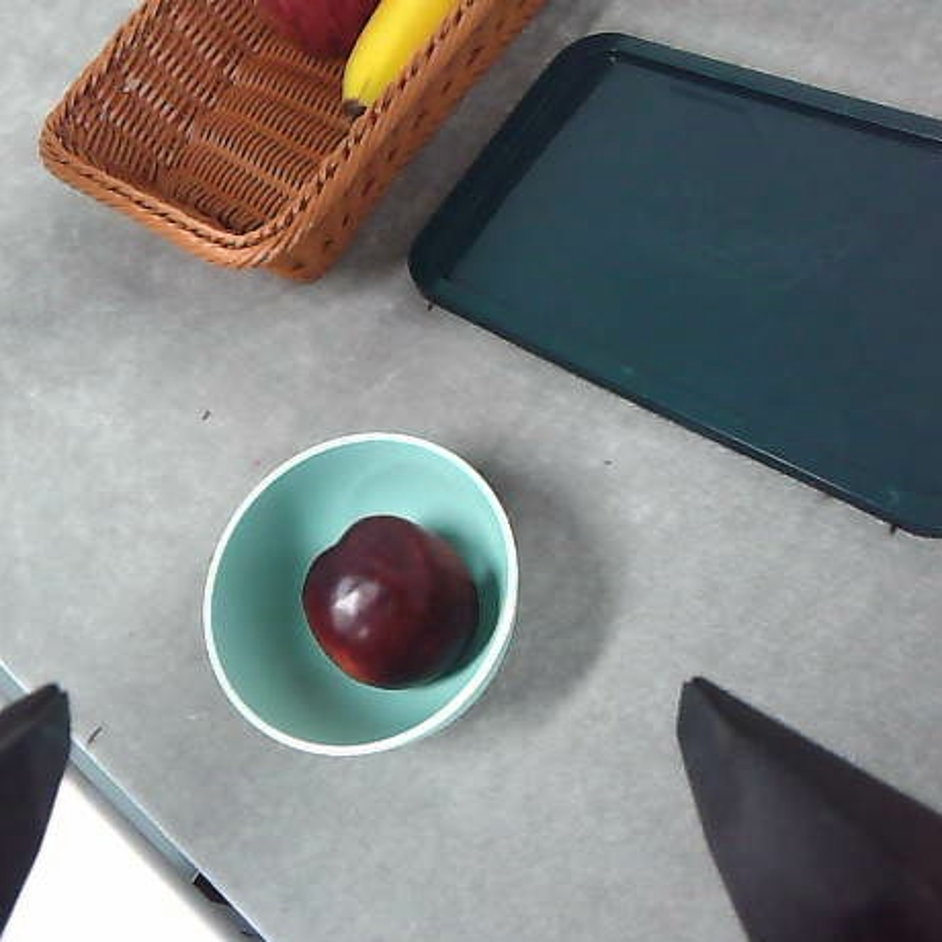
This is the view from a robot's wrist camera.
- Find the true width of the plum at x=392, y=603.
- 6.1 cm.
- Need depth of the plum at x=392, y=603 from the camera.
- 32.0 cm.
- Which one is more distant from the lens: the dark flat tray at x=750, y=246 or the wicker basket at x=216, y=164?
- The wicker basket.
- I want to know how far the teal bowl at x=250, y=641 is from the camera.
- 36.7 cm.
